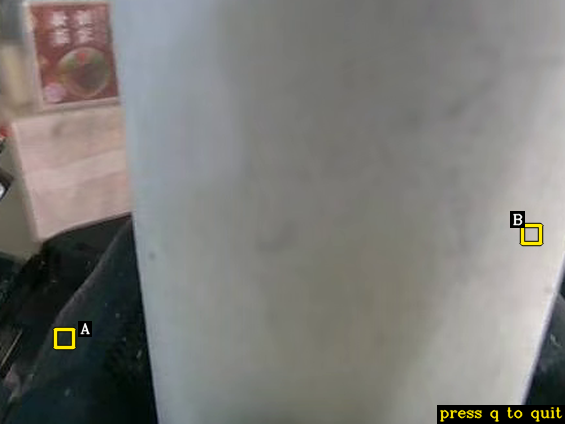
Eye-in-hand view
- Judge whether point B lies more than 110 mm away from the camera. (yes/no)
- No.
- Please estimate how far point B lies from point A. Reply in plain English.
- A string stretched from point B to point A would measure 52 mm.
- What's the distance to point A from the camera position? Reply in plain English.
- The distance from the camera to point A comes out to 61 mm.
